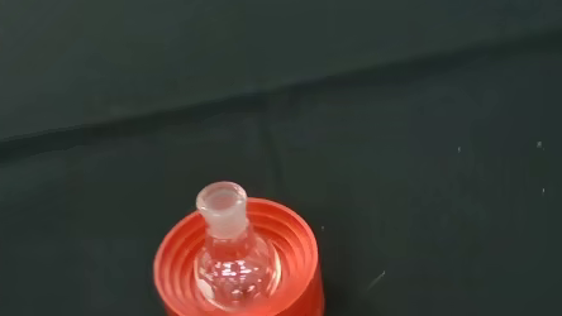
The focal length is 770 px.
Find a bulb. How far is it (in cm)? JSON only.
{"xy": [238, 268], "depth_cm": 42.4}
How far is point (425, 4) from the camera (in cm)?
65.6
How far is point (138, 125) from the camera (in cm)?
60.5
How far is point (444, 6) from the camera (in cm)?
64.9
